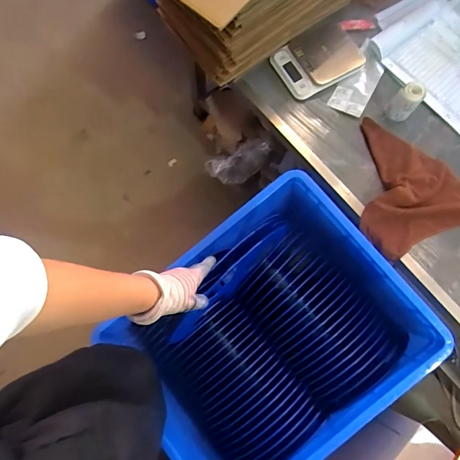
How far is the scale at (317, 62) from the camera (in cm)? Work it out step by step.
Opposite edges: (281, 81), (354, 41)
Real span ≈ 19.8 cm
Span in the image = √((354 - 281)² + (81 - 41)²) = 83 px
Focal length ≈ 370 px
Depth = focal length · real span / span in the image = 370 · 19.8 / 83 = 88.3 cm
